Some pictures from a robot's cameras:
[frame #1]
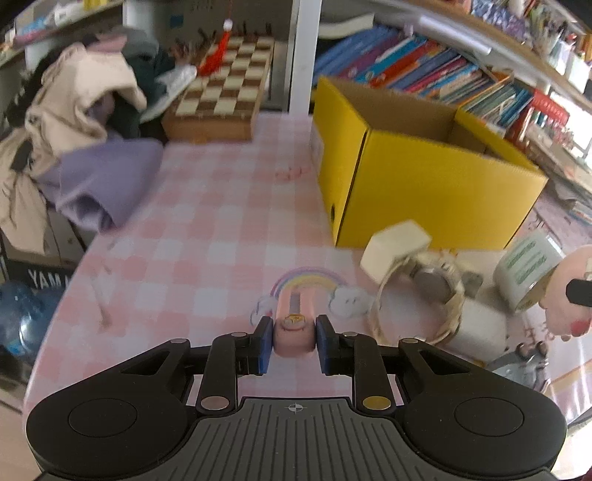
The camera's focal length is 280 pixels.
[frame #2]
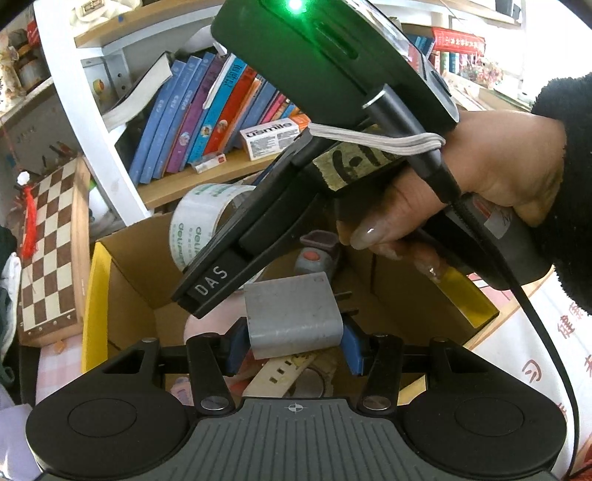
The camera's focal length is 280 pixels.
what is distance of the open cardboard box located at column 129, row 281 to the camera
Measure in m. 0.251
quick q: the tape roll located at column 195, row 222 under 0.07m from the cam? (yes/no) No
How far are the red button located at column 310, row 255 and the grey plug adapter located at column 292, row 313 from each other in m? 0.141
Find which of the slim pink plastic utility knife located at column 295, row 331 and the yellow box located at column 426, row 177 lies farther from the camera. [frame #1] yellow box
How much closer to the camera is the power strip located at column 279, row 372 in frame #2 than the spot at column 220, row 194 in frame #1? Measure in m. 0.153
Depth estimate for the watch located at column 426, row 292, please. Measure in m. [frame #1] 0.214
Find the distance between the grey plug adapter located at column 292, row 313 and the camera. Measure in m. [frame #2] 0.128
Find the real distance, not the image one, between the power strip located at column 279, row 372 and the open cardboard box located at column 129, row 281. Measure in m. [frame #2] 0.200
